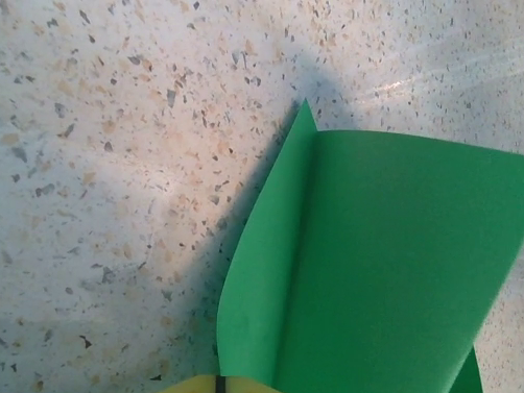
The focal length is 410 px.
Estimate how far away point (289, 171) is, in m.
0.126
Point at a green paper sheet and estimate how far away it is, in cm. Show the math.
Location: (381, 240)
Opposite edges: (231, 266), (478, 328)
Span in pixels = sqrt((478 - 231)^2 + (328 - 266)^2) = 255 px
Real span ≈ 6.5 cm
Depth = focal length * real span / span in pixels = 410 * 6.5 / 255 = 10.5 cm
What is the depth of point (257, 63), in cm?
12.2
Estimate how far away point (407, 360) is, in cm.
10.7
